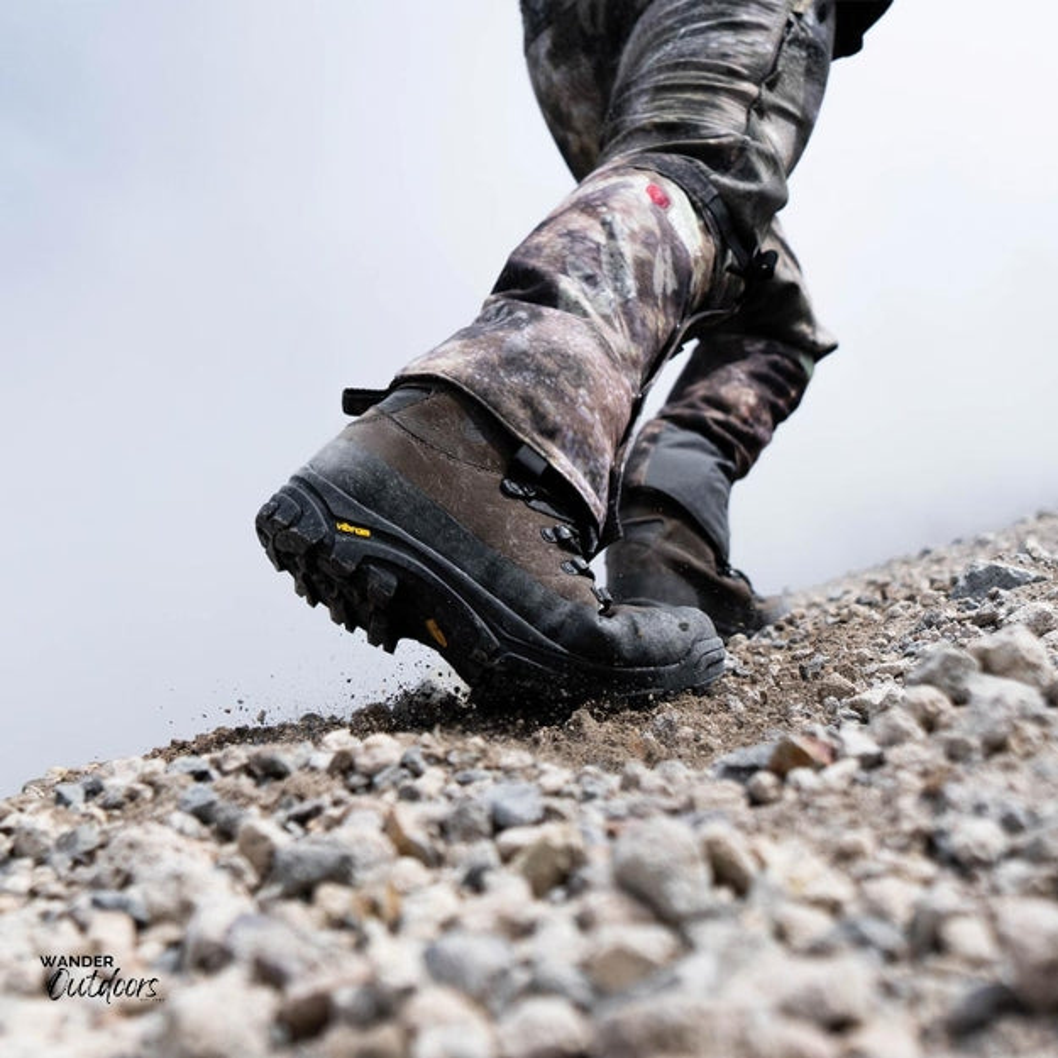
Measured end to end, the lugged rubber outsole @ column 437, row 603 is approximately 11.7 in.
